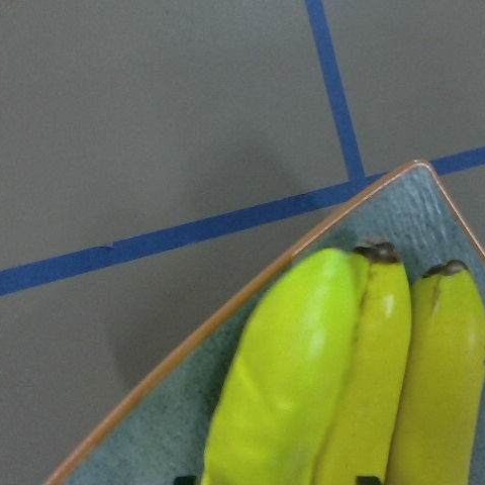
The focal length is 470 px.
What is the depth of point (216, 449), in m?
0.144
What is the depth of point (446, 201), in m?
0.196
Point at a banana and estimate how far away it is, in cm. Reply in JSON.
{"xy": [430, 452], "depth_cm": 17.7}
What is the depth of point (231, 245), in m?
0.232
